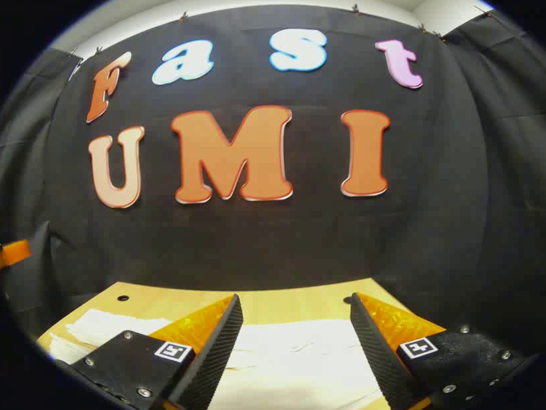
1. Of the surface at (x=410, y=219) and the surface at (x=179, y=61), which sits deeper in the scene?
The surface at (x=410, y=219)
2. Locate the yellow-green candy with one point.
Not visible
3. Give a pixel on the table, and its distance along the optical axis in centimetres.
(x=290, y=303), 64 cm
